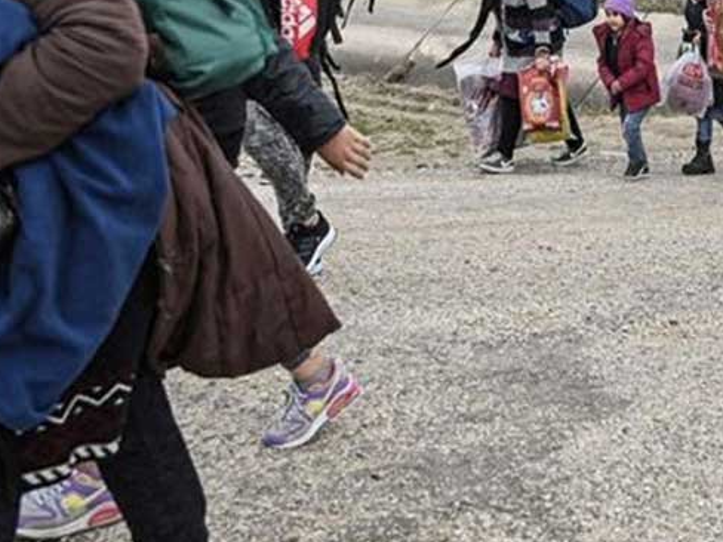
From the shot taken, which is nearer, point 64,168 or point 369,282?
point 64,168

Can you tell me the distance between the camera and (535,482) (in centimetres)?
446

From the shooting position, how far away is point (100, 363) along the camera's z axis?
3105mm

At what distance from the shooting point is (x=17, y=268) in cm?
290

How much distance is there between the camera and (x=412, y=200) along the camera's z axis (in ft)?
29.1

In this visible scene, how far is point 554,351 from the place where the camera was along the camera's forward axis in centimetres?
564

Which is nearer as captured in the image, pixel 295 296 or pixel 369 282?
pixel 295 296

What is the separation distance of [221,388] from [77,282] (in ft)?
7.95

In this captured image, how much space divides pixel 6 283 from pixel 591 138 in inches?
366

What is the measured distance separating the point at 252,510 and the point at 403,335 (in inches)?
65.5

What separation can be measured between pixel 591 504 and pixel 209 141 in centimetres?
168

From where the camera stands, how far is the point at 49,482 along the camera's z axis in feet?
10.4

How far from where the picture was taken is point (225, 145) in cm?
414

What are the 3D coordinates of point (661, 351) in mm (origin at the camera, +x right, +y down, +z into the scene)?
(1088, 298, 5585)

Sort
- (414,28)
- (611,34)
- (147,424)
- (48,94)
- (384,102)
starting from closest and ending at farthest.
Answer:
(48,94) < (147,424) < (611,34) < (384,102) < (414,28)

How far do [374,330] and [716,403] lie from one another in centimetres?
149

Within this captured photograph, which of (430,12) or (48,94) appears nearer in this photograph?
(48,94)

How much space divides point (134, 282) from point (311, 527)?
1.38 m

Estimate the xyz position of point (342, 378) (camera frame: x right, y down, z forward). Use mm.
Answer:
(-53, 331, 4889)

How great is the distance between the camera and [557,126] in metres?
9.96

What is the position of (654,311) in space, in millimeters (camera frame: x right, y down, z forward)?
(1157, 166, 6089)

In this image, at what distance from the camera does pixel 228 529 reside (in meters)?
4.26

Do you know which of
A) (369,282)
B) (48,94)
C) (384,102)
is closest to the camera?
(48,94)
